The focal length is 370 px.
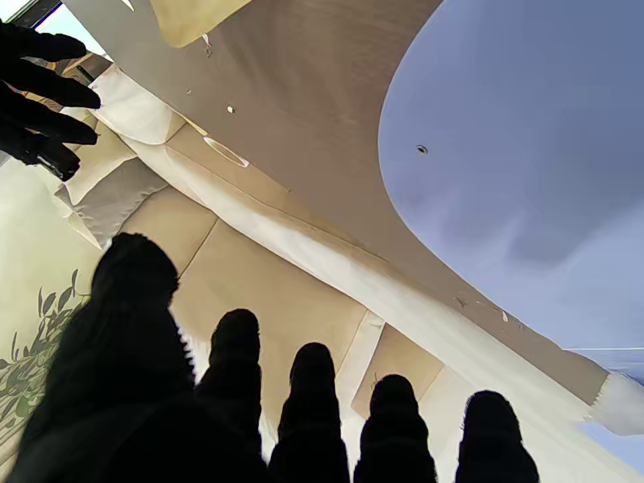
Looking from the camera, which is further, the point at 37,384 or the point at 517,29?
the point at 37,384

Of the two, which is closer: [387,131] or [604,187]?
[604,187]

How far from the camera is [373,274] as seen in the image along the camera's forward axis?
562 millimetres

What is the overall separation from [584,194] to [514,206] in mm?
32

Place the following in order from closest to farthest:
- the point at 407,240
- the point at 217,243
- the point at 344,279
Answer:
1. the point at 407,240
2. the point at 344,279
3. the point at 217,243

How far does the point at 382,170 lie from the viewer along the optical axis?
0.21 metres

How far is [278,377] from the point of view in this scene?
1.693ft

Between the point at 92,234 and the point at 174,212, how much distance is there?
0.19 meters

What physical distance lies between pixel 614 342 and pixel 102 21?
820 mm

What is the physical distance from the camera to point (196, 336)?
0.60 meters

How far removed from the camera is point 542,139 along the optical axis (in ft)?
0.43

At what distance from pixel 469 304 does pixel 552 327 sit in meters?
0.13

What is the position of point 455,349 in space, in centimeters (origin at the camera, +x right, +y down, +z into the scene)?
(16.8, 13.7, 46.3)

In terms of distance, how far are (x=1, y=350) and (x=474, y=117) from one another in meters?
0.99

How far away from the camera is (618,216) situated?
5.56 inches

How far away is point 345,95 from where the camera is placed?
25.8cm

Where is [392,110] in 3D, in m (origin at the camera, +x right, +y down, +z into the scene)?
(0.031, -0.058, 0.163)

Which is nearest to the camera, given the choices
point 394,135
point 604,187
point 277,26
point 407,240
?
point 604,187

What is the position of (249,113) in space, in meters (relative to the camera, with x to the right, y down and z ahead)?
(-0.087, -0.155, 0.444)

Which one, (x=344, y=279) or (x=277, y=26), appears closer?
(x=277, y=26)

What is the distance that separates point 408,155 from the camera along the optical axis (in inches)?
7.30

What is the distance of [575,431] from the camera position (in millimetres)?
390

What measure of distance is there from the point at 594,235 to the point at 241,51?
29.7 cm
